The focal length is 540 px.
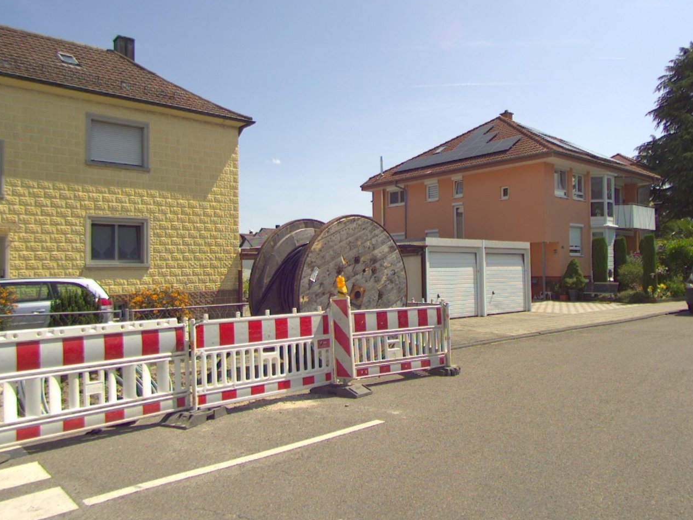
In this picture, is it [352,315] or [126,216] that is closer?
[352,315]

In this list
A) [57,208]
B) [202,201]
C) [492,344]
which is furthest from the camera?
[202,201]

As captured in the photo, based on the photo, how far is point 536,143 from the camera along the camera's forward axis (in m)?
26.9

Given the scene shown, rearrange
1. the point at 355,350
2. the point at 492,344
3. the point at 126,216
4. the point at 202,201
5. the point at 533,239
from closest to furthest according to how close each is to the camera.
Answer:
the point at 355,350
the point at 492,344
the point at 126,216
the point at 202,201
the point at 533,239

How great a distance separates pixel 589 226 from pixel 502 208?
5368 millimetres

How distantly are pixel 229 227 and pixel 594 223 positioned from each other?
20910 mm

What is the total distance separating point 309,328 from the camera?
288 inches

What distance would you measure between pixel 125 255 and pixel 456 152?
20.8 m

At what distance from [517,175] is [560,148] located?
232 cm

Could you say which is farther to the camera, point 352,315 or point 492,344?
point 492,344

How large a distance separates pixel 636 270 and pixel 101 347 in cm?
2694

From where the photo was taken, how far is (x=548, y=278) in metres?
27.9

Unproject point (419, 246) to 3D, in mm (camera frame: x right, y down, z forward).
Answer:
(2192, -413, 16574)

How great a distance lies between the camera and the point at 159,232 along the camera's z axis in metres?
16.6

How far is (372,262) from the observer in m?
8.93

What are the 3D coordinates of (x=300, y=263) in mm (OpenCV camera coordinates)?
(-687, 47, 7812)

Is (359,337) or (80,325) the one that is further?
(80,325)

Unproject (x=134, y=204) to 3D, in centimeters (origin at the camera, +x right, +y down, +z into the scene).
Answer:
(-650, -164, 1608)

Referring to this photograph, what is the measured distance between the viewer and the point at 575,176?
2950 centimetres

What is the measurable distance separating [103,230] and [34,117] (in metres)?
3.52

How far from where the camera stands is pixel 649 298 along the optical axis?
2483 centimetres

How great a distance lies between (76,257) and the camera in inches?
588

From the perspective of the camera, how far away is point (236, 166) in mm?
18610
